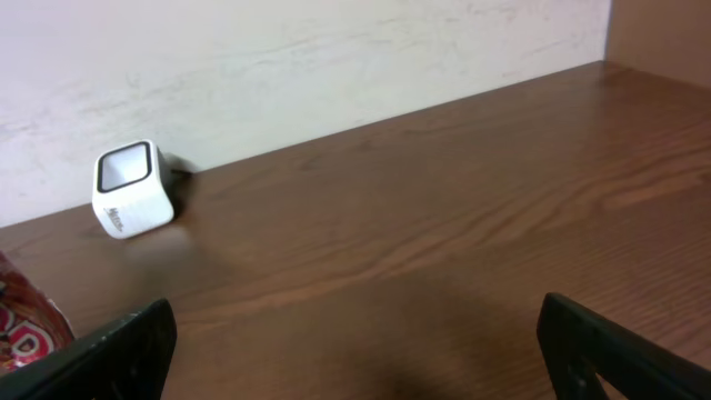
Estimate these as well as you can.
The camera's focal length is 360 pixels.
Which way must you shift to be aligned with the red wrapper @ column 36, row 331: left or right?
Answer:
Left.
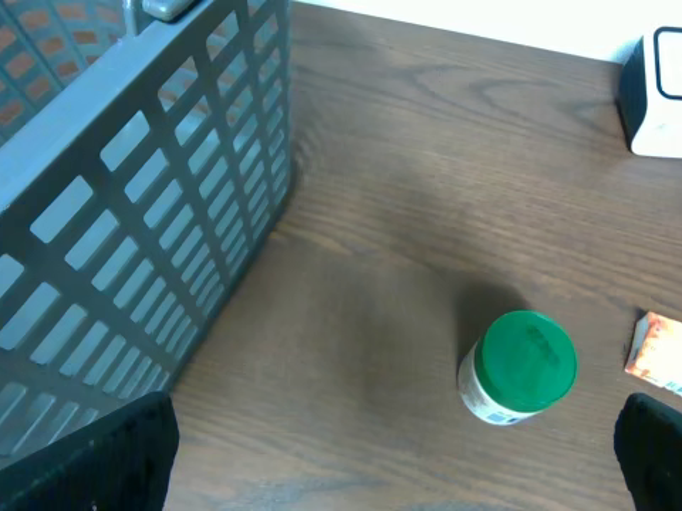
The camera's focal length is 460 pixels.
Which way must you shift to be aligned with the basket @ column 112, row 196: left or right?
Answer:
Left.
